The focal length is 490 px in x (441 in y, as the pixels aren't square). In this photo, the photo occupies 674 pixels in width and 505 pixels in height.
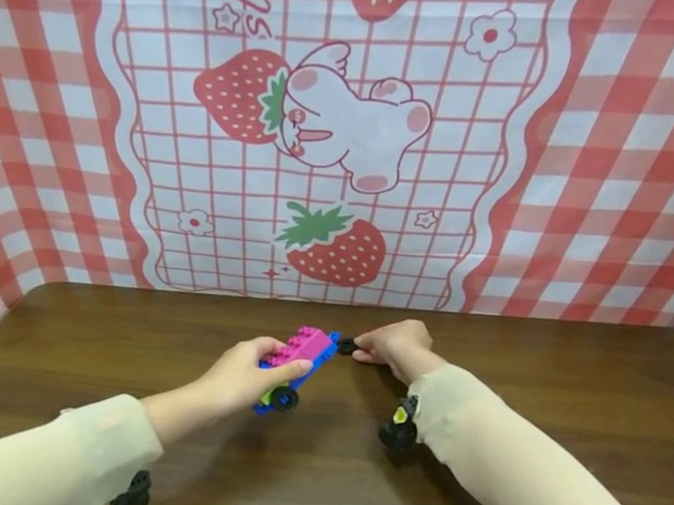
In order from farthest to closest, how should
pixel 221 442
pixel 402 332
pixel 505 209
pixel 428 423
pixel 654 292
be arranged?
pixel 654 292 → pixel 505 209 → pixel 402 332 → pixel 221 442 → pixel 428 423

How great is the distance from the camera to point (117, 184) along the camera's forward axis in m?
0.60

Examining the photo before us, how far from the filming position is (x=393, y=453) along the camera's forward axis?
497mm

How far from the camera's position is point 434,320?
29.37 inches

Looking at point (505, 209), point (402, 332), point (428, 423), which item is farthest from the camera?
point (505, 209)

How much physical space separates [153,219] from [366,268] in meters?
0.30

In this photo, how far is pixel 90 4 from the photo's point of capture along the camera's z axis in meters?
0.47

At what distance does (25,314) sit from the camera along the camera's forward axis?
0.66 meters

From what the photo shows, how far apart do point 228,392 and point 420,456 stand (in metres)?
0.23

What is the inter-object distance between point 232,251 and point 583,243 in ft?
1.45

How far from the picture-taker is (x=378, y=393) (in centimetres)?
58.9

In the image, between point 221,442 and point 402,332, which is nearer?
point 221,442

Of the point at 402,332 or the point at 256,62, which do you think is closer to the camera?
the point at 256,62

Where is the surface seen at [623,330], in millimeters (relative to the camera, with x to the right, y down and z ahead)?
(381, 120, 731)

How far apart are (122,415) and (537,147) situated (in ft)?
1.69

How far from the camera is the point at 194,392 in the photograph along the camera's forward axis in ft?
1.24

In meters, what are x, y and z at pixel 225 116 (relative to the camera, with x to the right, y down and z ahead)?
(-0.124, -0.166, 0.544)

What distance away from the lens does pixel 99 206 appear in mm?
632

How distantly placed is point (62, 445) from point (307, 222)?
0.41 metres

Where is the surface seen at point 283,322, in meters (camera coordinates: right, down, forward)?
(-0.080, 0.115, 0.718)

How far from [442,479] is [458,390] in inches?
4.54

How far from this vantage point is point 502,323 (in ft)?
2.43

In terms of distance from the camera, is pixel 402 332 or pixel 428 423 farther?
pixel 402 332
